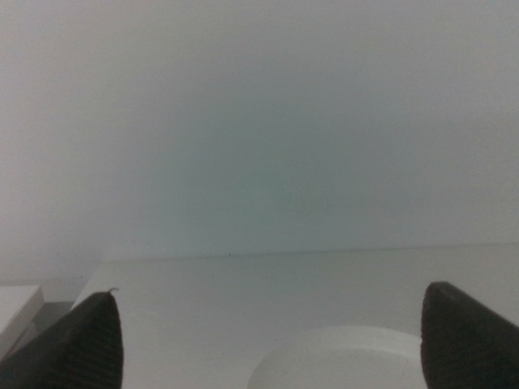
Up or down from the gripper's aim in the wrist cam: how far to the white bowl at pixel (344, 362)? Report lengths in centimeters. Use signs: + is up.

-22.6

Along the gripper's axis, how far is the white bowl at pixel (344, 362) ahead of the jaws? Report lengths in centimeters.

26.5

The gripper must shift which way to line up with the white bowl at pixel (344, 362), left or right?

right

